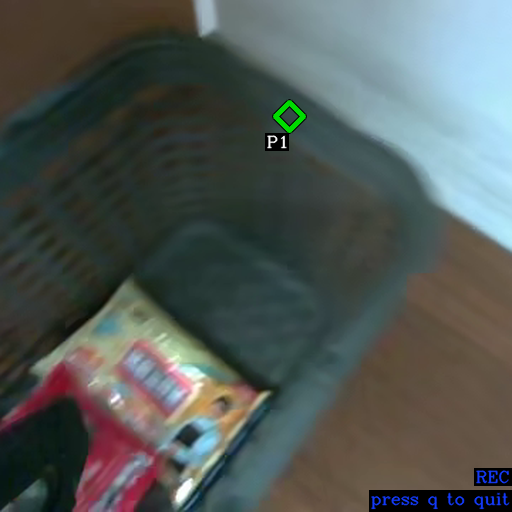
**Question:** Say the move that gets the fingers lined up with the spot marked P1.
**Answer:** Correction is 2.2 centimetres left and 1.1 centimetres up.

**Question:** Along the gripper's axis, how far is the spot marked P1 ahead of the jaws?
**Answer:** I'd say 31.3 centimetres.

